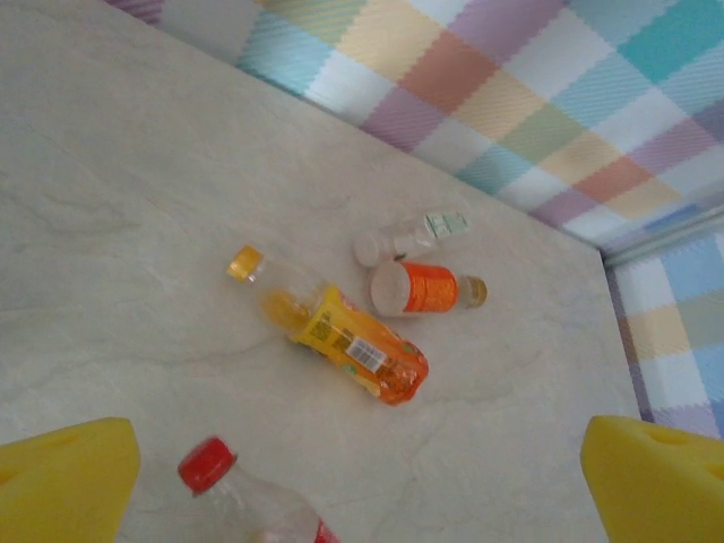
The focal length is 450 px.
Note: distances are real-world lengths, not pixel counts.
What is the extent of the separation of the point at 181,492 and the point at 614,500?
1.047 ft

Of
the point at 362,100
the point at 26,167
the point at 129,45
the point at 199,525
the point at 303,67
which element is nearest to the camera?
the point at 199,525

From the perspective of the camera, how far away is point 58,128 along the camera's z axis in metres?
0.372

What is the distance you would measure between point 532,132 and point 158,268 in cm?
50.6

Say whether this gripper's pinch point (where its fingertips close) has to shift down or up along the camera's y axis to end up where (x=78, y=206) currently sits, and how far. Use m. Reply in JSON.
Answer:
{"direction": "up", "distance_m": 0.089}

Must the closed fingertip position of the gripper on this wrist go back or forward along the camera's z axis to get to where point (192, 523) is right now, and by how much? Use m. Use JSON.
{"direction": "forward", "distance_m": 0.226}

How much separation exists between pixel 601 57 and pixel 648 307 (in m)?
0.515

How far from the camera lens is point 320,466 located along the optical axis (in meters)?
0.387

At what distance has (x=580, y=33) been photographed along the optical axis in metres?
0.477

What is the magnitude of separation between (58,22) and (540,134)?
56.8 cm

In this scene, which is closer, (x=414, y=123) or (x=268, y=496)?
(x=268, y=496)

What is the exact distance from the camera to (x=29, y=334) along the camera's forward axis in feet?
1.009

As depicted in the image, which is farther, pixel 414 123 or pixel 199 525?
pixel 414 123

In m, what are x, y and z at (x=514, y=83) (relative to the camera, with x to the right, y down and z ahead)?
(0.193, -0.231, 0.537)

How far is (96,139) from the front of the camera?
38.7cm

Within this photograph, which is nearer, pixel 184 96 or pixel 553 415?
pixel 184 96

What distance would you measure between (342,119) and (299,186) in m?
0.149

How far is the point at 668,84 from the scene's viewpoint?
1.750ft

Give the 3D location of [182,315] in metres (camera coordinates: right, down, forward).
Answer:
(-0.145, 0.035, 0.371)

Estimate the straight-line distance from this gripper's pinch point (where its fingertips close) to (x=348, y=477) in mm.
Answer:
340

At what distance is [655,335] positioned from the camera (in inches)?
31.21

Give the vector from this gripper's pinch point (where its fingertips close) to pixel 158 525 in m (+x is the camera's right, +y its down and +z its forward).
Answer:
(-0.138, 0.141, 0.214)

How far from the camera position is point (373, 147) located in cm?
59.4

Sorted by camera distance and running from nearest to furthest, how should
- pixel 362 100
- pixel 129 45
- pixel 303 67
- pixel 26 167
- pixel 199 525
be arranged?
pixel 199 525, pixel 26 167, pixel 129 45, pixel 303 67, pixel 362 100

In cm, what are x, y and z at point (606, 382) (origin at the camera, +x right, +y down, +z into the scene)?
(39.5, 17.3, 69.2)

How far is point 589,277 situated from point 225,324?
671 millimetres

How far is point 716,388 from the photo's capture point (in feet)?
2.290
